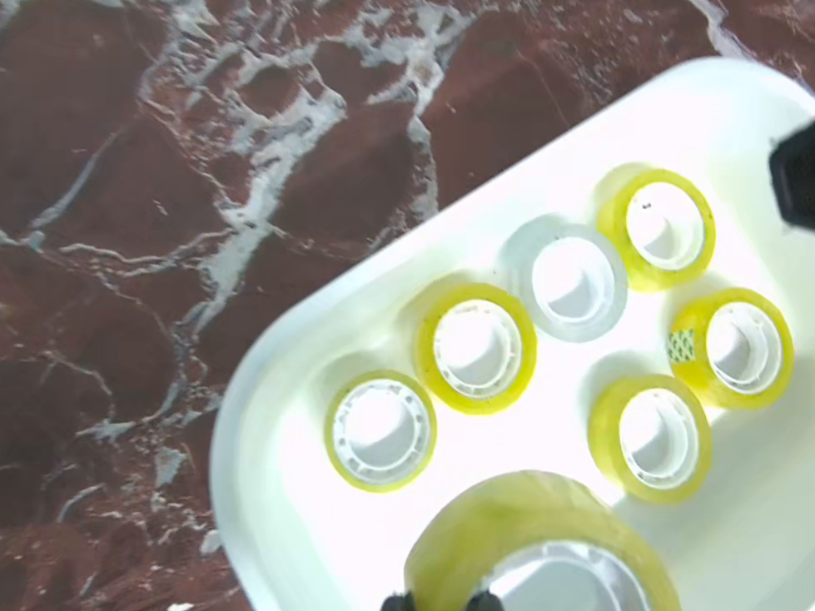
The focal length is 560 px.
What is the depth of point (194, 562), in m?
0.21
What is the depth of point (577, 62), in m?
0.27
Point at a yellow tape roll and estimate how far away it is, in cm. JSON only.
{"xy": [658, 210], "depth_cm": 25.4}
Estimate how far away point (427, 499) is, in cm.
22.2
